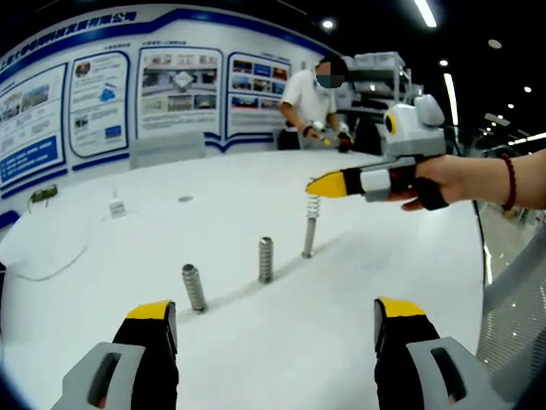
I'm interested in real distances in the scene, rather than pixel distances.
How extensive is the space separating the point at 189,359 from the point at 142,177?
2.460 ft

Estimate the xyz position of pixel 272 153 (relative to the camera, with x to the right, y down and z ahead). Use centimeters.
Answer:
(-0.6, -31.8, 121.2)

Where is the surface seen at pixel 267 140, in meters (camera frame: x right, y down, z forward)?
(-0.076, -0.863, 2.618)

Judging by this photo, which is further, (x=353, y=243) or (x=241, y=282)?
(x=353, y=243)

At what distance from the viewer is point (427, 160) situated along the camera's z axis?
0.175 m

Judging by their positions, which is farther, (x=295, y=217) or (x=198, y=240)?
(x=295, y=217)

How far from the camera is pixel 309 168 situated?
0.839 metres

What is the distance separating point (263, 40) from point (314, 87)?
147.2cm

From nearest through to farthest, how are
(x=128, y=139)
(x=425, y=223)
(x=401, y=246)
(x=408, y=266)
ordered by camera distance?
(x=408, y=266) < (x=401, y=246) < (x=425, y=223) < (x=128, y=139)

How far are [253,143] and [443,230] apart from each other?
2.406 metres

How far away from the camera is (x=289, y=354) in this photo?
13.9 cm

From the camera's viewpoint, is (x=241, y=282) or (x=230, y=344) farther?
(x=241, y=282)

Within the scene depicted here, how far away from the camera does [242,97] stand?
216.1 centimetres

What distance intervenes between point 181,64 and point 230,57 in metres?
0.591

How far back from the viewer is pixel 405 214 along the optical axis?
42.7 cm

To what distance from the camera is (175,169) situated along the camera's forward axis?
77.6 cm

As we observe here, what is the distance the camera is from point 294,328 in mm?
165

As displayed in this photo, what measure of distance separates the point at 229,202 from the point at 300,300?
11.90 inches

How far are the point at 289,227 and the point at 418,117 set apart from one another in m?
0.270

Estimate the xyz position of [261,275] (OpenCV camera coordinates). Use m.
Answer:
(-0.013, 0.082, 0.223)

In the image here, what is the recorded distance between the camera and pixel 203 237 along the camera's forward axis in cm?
30.9

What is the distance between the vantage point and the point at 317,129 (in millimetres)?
1309

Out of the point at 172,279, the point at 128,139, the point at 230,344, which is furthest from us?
the point at 128,139
